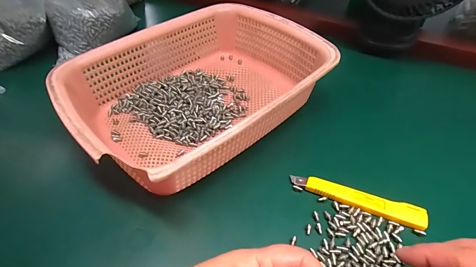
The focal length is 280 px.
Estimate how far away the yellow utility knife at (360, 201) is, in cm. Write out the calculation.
Edge pixels: (290, 175), (428, 222)
Actual size across the line of sight ≈ 14.6 cm
Apparent size = √((428 - 290)² + (222 - 175)²) = 146 px
Depth = focal length · actual size / apparent size = 280 · 14.6 / 146 = 28.0 cm
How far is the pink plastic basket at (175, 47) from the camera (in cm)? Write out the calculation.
Edge pixels: (80, 146), (313, 32)
Actual size across the line of sight ≈ 31.5 cm
Apparent size = √((313 - 80)² + (146 - 32)²) = 259 px
Depth = focal length · actual size / apparent size = 280 · 31.5 / 259 = 34.1 cm
